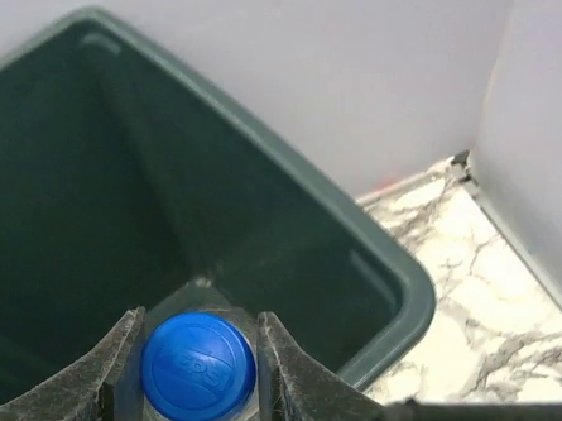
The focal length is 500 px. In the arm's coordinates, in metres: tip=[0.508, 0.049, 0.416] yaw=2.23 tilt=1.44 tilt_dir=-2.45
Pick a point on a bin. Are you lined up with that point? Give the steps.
Bin: pixel (85, 185)
Spot straight below the gripper: (208, 324)
Error right in the picture: about -0.158 m
Error up in the picture: about 0.222 m
Picture right, in the arm's axes = (cos(yaw), sin(yaw)) = (cos(2.23), sin(2.23)) = (-0.612, 0.790)
Picture up, in the arm's axes = (-sin(yaw), cos(yaw)) = (-0.790, -0.612)
Move = error right * picture right + error up * picture up = -0.158 * (-0.612, 0.790) + 0.222 * (-0.790, -0.612) = (-0.079, -0.261) m
Goal = tip + move = (0.508, 0.049) + (-0.079, -0.261) = (0.429, -0.212) m
Length of the move = sqrt((-0.079)^2 + (-0.261)^2) = 0.273 m
Lined up (within 0.02 m)? 0.273 >= 0.02, so no
